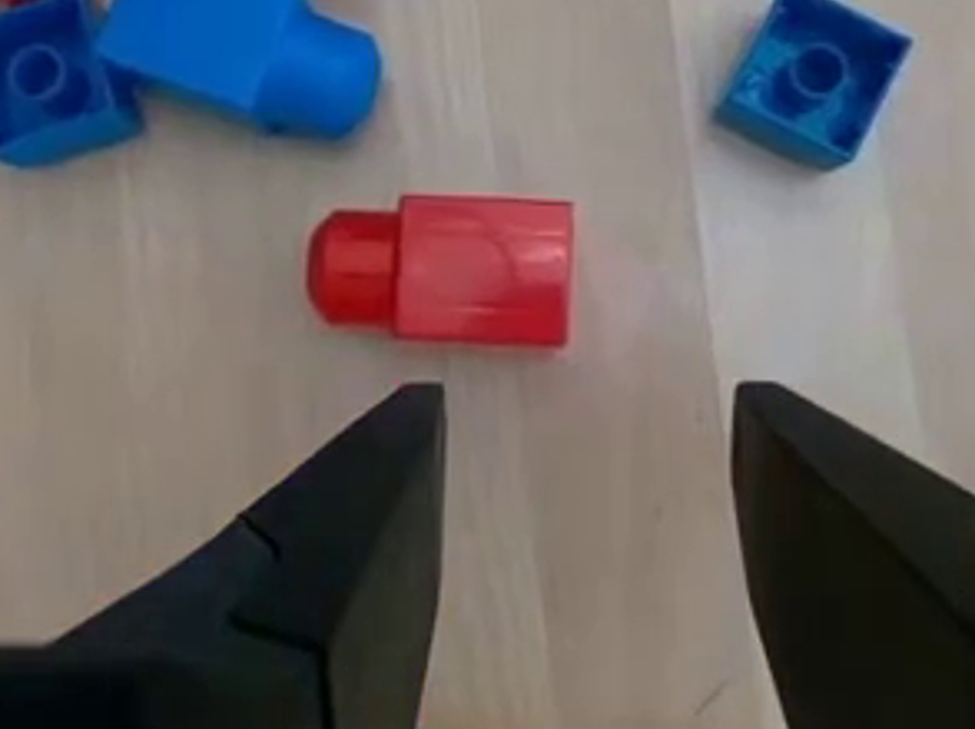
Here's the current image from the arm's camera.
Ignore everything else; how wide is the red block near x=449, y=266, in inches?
1.2 inches
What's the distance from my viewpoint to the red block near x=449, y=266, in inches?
9.0 inches
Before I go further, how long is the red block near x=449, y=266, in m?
0.056 metres
